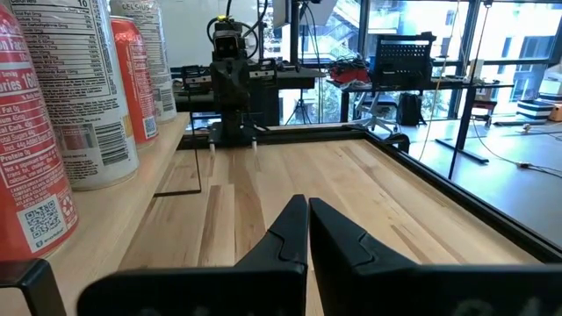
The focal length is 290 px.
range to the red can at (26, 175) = 11.8 cm
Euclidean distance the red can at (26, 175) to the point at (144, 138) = 17.5 cm
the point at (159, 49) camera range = 35.7 cm
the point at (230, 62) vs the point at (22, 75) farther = the point at (230, 62)
